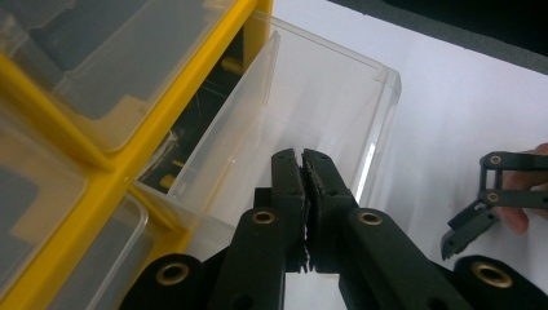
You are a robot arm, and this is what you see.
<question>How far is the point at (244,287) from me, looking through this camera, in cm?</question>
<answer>Close to 5 cm.</answer>
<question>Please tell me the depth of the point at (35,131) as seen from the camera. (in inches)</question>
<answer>Close to 3 in.</answer>
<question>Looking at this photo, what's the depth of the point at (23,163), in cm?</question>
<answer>7 cm.</answer>
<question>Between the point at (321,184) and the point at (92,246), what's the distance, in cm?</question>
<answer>Around 9 cm, point to point.</answer>
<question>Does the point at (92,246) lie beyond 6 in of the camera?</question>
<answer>no</answer>
